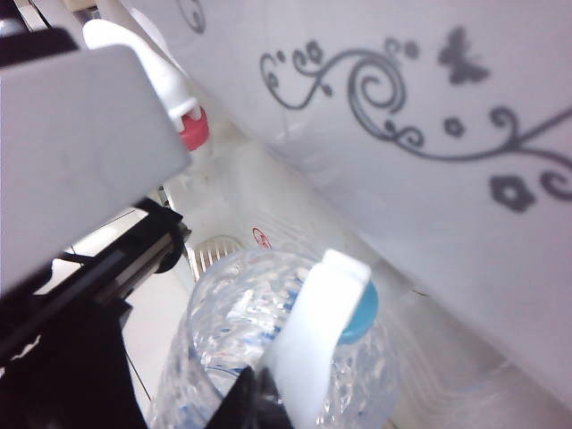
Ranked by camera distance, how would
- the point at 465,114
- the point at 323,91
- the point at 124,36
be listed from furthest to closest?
the point at 124,36 → the point at 323,91 → the point at 465,114

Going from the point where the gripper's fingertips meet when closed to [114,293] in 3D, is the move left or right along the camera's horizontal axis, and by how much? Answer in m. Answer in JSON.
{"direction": "left", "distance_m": 0.048}

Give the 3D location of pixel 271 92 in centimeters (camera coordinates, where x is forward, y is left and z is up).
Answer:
(9.6, 0.5, 2.8)

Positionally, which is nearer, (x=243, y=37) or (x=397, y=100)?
(x=397, y=100)

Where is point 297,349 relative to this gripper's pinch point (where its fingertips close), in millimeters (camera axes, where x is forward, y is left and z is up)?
(9, -10, 2)

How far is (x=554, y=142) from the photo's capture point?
0.166 ft

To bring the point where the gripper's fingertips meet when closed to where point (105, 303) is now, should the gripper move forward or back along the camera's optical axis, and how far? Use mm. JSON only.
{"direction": "forward", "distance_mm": 32}

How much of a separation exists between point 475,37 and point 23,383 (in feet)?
0.360

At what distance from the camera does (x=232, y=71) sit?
0.347ft

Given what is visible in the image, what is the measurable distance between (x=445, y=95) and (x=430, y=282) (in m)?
0.042

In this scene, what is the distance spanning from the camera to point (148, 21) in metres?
0.139

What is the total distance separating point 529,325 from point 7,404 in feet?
0.373

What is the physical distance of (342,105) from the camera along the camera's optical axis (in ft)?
0.256

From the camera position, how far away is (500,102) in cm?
5.4

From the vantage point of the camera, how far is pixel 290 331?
0.107 m

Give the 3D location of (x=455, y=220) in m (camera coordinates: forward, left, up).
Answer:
(0.070, -0.028, -0.001)

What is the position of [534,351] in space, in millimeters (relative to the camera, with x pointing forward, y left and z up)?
(72, -43, -25)

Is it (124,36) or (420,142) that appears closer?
(420,142)

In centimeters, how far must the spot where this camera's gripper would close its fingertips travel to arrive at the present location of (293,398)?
1.4

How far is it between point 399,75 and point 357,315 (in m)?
0.079

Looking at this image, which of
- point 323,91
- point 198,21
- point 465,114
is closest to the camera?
point 465,114

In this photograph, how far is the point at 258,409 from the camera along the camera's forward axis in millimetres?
82

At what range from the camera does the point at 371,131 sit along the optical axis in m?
0.075

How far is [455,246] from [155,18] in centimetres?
11.6

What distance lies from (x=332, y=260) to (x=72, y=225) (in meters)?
0.076

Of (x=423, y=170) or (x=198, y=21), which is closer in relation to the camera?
(x=423, y=170)

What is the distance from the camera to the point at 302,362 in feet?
0.341
